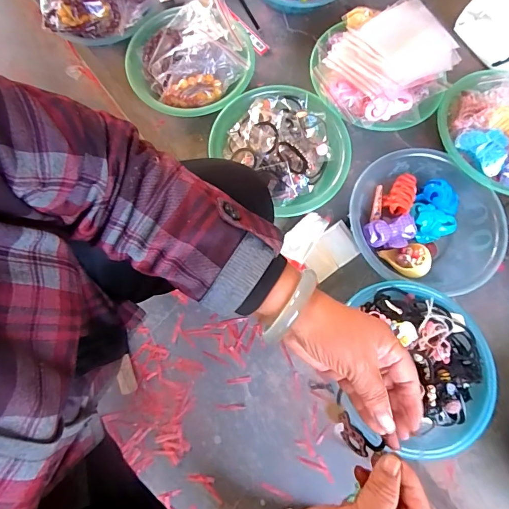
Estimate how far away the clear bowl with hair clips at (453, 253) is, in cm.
62.0
